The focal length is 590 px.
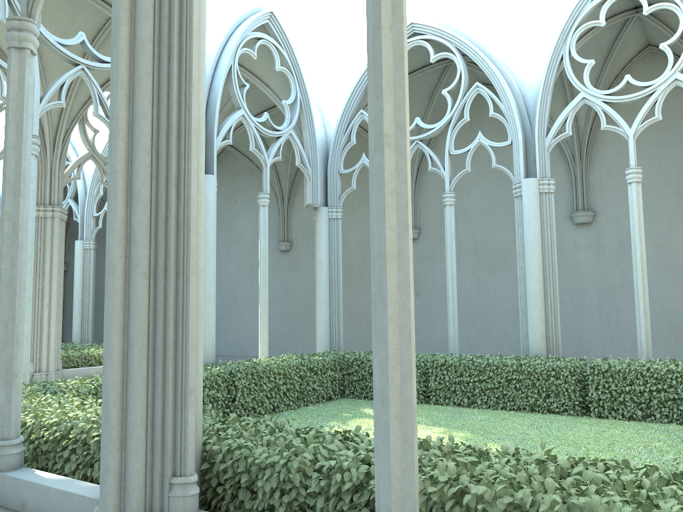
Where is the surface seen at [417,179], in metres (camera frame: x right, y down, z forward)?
(2.14, -2.18, 16.75)

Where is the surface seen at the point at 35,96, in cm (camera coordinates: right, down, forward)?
(-401, -209, 773)

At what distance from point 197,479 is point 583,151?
1324cm

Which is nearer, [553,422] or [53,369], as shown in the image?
[553,422]

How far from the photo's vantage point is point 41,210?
40.9 ft

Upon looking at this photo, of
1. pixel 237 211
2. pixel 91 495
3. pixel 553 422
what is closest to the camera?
pixel 91 495

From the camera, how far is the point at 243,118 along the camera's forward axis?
11.1 m

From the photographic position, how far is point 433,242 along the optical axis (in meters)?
16.4

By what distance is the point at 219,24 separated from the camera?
38.5 feet

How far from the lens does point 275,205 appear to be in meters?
19.7

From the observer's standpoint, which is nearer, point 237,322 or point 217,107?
point 217,107

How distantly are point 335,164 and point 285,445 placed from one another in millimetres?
9991

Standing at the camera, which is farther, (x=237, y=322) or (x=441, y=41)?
(x=237, y=322)

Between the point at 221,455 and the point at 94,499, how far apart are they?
84 cm

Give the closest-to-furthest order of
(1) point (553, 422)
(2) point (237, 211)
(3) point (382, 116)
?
1. (3) point (382, 116)
2. (1) point (553, 422)
3. (2) point (237, 211)

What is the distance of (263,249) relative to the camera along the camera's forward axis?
37.4 ft

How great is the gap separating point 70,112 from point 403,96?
1204cm

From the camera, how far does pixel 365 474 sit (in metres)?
3.13

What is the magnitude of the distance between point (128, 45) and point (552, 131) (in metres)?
8.82

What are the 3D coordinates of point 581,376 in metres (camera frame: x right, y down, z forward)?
(3.69, 1.85, 9.10)

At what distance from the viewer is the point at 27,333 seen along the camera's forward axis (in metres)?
7.48

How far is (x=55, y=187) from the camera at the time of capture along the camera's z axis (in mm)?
12641

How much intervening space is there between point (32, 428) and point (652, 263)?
12880 millimetres
